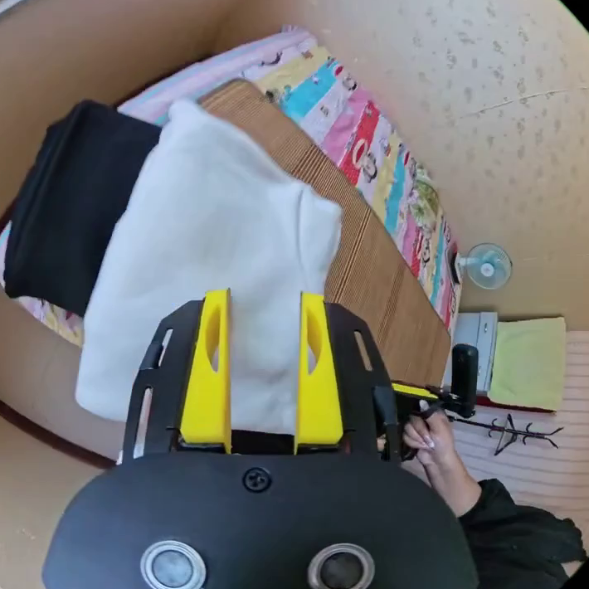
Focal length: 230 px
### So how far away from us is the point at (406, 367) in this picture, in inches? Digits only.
48

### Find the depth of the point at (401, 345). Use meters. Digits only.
1.17

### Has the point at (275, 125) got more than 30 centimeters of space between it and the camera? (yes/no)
yes

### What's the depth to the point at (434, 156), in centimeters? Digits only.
134

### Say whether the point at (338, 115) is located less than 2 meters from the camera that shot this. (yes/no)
yes

